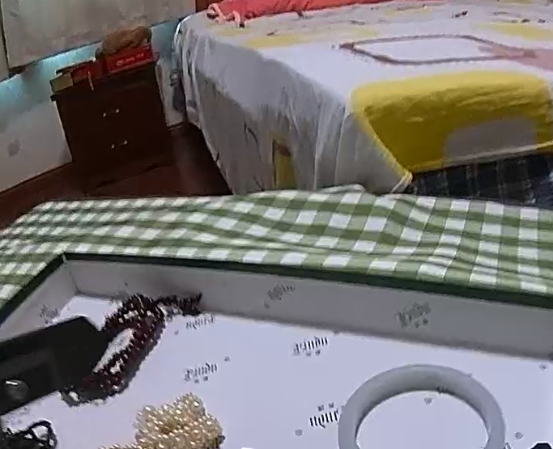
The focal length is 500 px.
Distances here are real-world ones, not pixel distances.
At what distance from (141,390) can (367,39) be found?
654 mm

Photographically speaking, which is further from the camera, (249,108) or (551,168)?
(249,108)

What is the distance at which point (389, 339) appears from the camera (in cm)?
23.8

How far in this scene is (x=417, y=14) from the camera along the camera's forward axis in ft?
3.945

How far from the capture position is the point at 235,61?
35.95 inches

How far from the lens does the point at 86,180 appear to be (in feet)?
6.904

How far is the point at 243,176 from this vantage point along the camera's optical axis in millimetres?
1012

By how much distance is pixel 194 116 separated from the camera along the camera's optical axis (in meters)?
1.832

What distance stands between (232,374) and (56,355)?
0.411 feet

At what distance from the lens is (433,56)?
0.575 metres

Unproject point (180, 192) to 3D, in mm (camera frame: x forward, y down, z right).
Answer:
(1861, -127, -363)

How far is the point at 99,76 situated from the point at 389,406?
2.068 m

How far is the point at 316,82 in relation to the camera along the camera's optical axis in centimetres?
50.8

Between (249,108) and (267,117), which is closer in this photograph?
(267,117)

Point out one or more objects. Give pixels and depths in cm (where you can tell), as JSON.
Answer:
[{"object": "white jade bangle", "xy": [422, 433]}, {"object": "shallow white tray", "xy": [319, 307], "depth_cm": 25.4}, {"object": "dark red bead string", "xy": [141, 332]}]

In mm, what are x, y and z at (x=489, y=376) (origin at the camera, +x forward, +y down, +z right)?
(203, 68, 96)

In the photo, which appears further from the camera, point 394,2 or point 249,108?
point 394,2

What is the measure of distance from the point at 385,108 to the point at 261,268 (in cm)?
23.2
